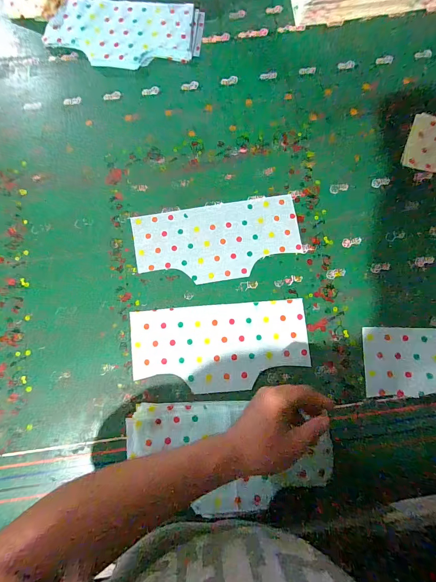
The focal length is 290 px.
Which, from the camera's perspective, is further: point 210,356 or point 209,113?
point 209,113

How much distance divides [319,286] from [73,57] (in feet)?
2.15

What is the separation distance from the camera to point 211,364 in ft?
1.55

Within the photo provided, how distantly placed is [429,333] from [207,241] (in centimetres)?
39.3

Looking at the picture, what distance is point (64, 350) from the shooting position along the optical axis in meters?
0.49

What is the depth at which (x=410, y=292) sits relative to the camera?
1.599ft

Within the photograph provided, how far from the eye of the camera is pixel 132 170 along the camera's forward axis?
0.53 meters

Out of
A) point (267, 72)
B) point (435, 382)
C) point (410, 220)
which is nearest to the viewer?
point (435, 382)

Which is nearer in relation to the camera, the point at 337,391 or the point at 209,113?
the point at 337,391

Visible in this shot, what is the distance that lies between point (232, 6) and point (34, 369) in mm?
810

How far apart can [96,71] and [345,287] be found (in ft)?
2.05

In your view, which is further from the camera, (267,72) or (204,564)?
(267,72)

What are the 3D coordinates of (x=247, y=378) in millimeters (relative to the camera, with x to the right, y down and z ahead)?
(46, 139, 469)

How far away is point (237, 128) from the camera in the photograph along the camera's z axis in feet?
1.79

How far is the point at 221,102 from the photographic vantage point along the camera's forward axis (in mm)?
557

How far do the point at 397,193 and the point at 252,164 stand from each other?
0.27 meters

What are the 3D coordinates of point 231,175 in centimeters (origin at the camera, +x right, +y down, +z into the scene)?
(2.6, -21.1, 52.8)

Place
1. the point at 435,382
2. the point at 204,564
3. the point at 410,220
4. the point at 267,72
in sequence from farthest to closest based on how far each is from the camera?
the point at 267,72 > the point at 410,220 > the point at 435,382 > the point at 204,564

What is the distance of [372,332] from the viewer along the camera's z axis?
1.573 feet

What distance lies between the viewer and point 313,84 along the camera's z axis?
556 millimetres

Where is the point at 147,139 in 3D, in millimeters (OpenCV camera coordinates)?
(-132, -284, 539)

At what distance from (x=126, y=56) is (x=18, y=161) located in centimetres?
28.9

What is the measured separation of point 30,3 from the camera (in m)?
0.58
